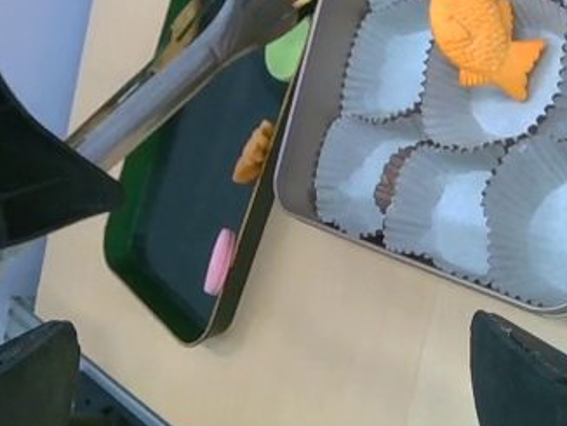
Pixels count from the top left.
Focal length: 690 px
Q1. Distance from the end of the fingers to the orange fish cookie seen at 468,14, please.
A) 31 cm
B) 10 cm
C) 14 cm
D) 21 cm
A1. D) 21 cm

Q2. Is the pink cookie seen at 225,244 found on the right side of the jaws from the camera's view?
A) No
B) Yes
A2. A) No

Q3. With 30 cm more along my pointing direction, would I still be short of the pink cookie seen at 225,244?
A) No
B) Yes
A3. A) No

